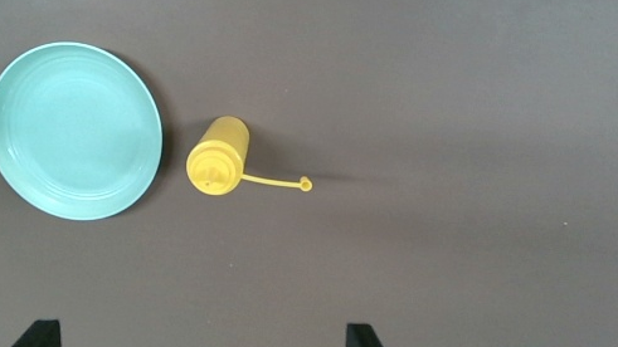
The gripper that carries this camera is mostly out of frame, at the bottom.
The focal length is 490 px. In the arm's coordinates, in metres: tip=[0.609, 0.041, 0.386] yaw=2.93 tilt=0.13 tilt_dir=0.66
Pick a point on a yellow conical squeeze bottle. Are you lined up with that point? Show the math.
Yellow conical squeeze bottle: pixel (215, 164)
Spot straight below the gripper: (256, 135)
Error right in the image ~ -0.027 m
Error up in the image ~ 0.002 m
Image right, in the arm's axes = (cos(yaw), sin(yaw)) = (cos(2.93), sin(2.93)) = (-0.978, 0.210)
Image up, in the arm's axes = (-sin(yaw), cos(yaw)) = (-0.210, -0.978)
Move = error right * image right + error up * image up = -0.027 * (-0.978, 0.210) + 0.002 * (-0.210, -0.978) = (0.026, -0.008) m
Target = tip + move = (0.609, 0.041) + (0.026, -0.008) = (0.635, 0.033) m
Length of the move = sqrt(0.026**2 + (-0.008)**2) = 0.027 m
Lined up (within 0.02 m)? 0.027 >= 0.02, so no
